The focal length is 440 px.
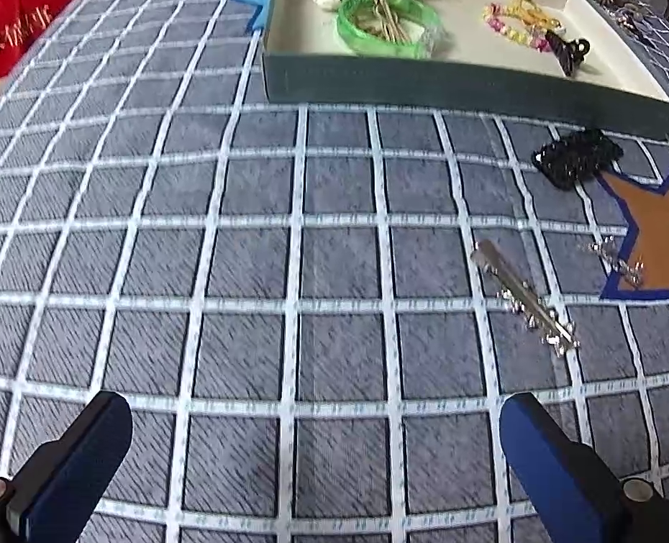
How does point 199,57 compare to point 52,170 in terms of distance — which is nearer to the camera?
point 52,170

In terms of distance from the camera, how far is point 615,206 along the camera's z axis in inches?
8.55

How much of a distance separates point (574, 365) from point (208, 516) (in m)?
0.16

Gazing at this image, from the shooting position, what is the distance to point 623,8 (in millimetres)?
402

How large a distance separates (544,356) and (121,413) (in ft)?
0.52

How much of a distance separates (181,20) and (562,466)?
0.38 metres

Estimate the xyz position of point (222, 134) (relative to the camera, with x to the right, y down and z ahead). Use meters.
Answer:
(-0.061, -0.076, 0.231)

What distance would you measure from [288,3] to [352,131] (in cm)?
16.2

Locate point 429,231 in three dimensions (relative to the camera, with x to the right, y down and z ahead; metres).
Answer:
(0.044, -0.018, 0.200)

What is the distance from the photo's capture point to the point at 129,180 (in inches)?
8.37

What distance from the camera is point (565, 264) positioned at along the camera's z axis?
0.637 feet

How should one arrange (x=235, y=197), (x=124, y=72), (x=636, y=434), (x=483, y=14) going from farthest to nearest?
(x=483, y=14) > (x=124, y=72) > (x=235, y=197) > (x=636, y=434)

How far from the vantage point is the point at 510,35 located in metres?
0.30

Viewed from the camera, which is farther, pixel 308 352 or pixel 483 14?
pixel 483 14

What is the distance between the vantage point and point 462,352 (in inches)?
6.71

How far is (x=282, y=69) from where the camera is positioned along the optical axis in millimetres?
225

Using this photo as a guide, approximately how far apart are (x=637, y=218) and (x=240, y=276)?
0.22 meters

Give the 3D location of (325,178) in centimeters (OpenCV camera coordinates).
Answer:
(-0.4, -4.6, 21.5)

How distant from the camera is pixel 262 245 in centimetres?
19.4

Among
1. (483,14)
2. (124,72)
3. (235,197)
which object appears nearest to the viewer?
(235,197)

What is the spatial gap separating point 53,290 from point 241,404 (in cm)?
10.6

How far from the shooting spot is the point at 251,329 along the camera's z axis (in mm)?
173

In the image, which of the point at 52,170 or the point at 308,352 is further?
the point at 52,170
